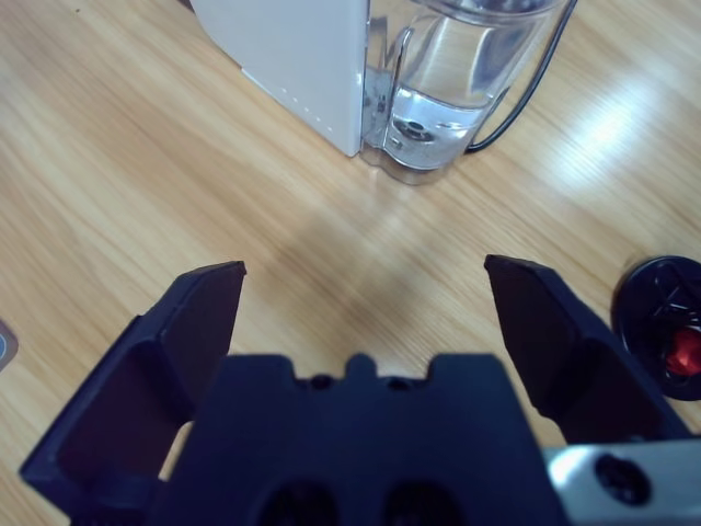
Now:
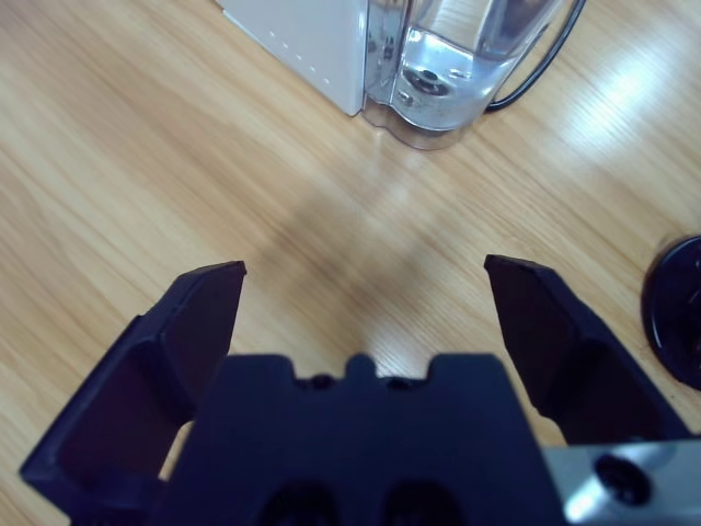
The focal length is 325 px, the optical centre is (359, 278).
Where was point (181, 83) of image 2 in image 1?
[205, 129]
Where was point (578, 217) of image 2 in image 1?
[551, 242]
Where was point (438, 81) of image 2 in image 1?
[424, 130]
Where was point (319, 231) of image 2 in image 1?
[322, 254]
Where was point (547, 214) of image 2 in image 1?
[522, 239]
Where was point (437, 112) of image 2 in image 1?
[423, 154]
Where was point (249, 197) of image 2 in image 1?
[261, 225]
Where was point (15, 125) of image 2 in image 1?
[55, 160]
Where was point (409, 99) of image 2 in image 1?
[399, 144]
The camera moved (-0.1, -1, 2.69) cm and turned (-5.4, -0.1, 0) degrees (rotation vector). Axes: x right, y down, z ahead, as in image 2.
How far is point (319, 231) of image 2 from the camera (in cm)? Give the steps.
Same point in image 1: (322, 254)
Lens distortion: small
With the camera's turn undone = (322, 254) rotated by (5.4, 0.1, 0) degrees = (322, 223)
Parallax in y = 223 - 231 = -8 px, too small to triangulate
Depth ≈ 21.8 cm
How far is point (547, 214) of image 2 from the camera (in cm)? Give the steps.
Same point in image 1: (522, 239)
Lens distortion: small
With the camera's turn undone = (522, 239) rotated by (5.4, 0.1, 0) degrees = (525, 207)
Parallax in x = 525 - 547 = -22 px
Pixels from centre = 525 - 359 = 166 px
Depth = (focal length * move right - pixels from centre * move ahead) / parallax = (325 * (-0.1) - 166 * 2.69) / (-22) = (-32.5 - 446.54) / (-22) = -479.04 / (-22) = 21.8 cm
